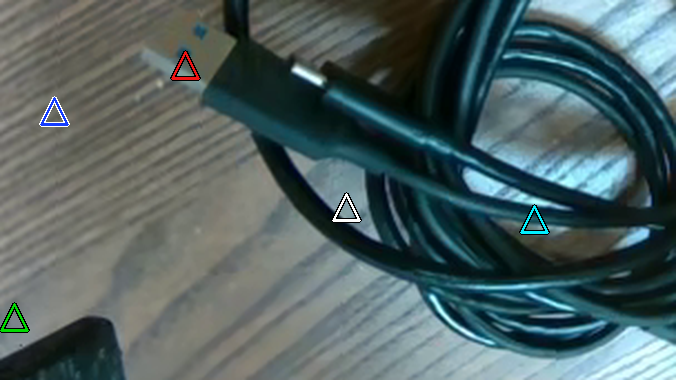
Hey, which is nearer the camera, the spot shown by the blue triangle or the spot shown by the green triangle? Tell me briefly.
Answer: the spot shown by the blue triangle
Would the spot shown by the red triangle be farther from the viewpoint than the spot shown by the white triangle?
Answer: No.
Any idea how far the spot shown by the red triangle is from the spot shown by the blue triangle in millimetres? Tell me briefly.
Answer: Close to 58 millimetres.
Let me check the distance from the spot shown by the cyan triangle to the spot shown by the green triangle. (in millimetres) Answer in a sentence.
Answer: My estimate is 141 millimetres.
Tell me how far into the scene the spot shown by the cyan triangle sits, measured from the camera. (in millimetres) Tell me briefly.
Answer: Depth: 153 millimetres.
